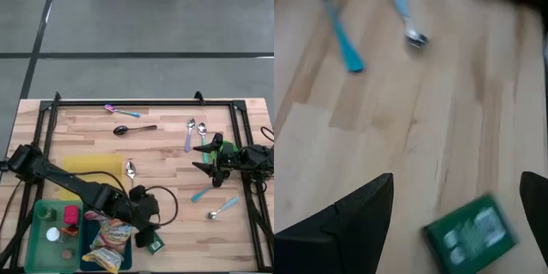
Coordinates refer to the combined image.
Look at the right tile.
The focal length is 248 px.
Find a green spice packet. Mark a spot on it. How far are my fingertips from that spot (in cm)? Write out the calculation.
Where the fingertips would meet: at (458, 182), depth: about 11.0 cm
Green spice packet: at (470, 234), depth: about 23.4 cm
Forward = object depth - fingertip depth = 23.4 - 11.0 = 12.4 cm
Right of the fingertips: about 2.4 cm
Down from the fingertips: about 7.1 cm
Straight-line distance = sqrt(forward^2 + right^2 + down^2) = sqrt(12.4^2 + 2.4^2 + 7.1^2) = 14.5 cm
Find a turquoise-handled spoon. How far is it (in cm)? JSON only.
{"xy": [344, 46], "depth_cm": 31.2}
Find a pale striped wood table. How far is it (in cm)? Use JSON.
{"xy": [417, 130], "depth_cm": 29.4}
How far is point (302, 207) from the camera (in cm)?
23.7
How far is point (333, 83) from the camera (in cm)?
29.2
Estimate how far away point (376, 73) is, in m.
0.31
